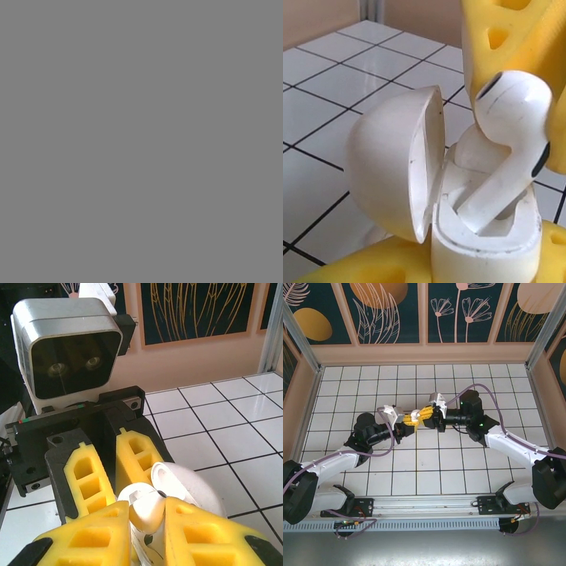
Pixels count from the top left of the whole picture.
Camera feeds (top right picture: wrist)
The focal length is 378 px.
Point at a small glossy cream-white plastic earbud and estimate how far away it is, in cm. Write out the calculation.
Location: (512, 129)
Edge pixels: (496, 216), (519, 71)
Apparent size = √((519 − 496)² + (216 − 71)²) = 147 px
True size ≈ 2.8 cm
Depth = focal length × true size / apparent size = 378 × 2.8 / 147 = 7.2 cm
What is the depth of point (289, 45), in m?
0.69
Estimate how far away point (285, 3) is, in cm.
65.4
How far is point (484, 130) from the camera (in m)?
0.07
